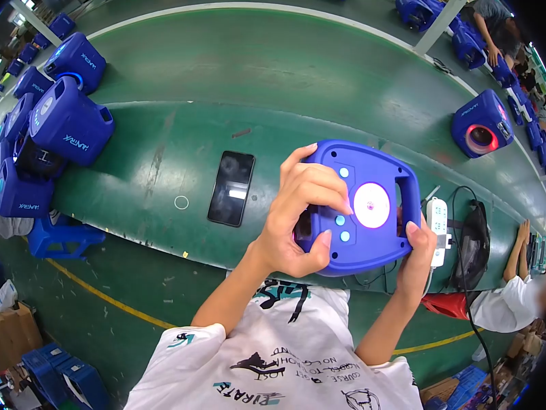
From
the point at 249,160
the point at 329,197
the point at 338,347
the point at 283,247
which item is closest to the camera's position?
the point at 329,197

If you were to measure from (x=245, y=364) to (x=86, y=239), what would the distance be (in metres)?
1.47

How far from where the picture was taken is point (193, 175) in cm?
47.0

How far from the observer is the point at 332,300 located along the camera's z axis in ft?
1.73

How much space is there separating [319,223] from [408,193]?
0.15 m

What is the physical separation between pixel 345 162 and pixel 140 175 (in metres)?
0.49

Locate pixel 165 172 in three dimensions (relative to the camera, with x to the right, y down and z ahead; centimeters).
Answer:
(-26.7, -8.2, 47.0)

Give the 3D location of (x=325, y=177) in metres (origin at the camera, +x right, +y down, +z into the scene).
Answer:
(0.050, -0.026, 0.193)

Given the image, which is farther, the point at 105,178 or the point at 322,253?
the point at 105,178

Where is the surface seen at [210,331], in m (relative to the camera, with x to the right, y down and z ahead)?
(-0.105, 0.221, 0.306)

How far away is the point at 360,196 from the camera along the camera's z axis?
231mm

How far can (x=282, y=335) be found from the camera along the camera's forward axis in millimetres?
349

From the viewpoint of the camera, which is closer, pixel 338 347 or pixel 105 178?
pixel 338 347

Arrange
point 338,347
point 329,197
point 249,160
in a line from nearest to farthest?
point 329,197 → point 338,347 → point 249,160

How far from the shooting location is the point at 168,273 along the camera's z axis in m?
1.17

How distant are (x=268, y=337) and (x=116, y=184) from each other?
54.6 centimetres

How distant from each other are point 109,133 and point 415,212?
28.99 inches

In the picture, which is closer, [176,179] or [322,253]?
[322,253]

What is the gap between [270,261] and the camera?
24.1 centimetres

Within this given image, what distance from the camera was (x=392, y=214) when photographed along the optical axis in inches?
9.06

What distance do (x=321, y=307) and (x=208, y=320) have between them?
29.2cm

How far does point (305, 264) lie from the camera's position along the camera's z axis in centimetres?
20.2

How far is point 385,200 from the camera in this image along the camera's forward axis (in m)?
0.23
